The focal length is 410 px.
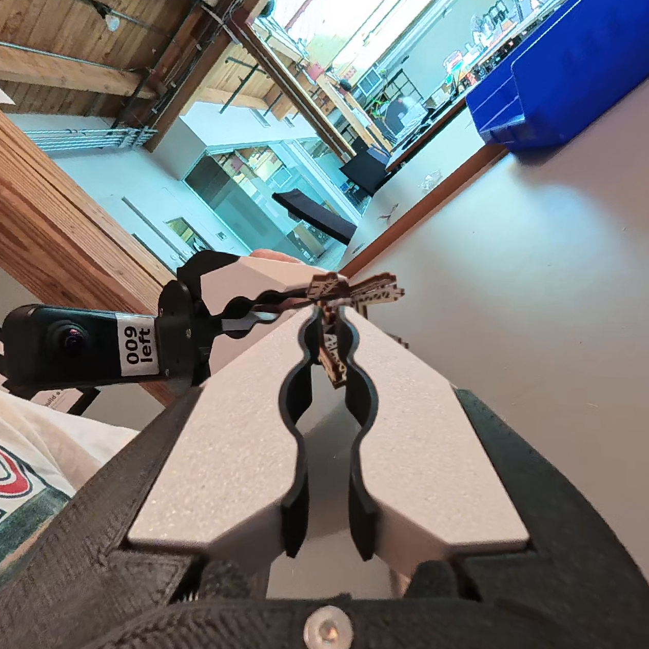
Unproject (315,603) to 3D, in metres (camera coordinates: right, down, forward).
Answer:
(-0.001, 0.036, 0.051)

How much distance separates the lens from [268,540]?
0.069 m

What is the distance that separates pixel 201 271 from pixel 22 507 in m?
0.242

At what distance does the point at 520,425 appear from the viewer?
183mm

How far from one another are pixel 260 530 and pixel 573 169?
430 mm

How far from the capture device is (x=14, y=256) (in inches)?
32.92

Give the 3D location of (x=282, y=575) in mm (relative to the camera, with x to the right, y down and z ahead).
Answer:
(-23, 142, 225)

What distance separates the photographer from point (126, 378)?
251 mm

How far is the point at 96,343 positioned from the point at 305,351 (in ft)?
0.598

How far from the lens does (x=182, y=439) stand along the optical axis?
8.0 centimetres

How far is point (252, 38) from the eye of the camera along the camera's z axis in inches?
185.63

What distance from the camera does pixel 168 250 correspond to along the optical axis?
4408 millimetres

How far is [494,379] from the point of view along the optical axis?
8.80 inches

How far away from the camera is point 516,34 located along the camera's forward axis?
15.072 feet

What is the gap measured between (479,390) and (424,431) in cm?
15.9

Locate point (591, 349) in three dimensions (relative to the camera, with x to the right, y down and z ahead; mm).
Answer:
(123, 12, 189)
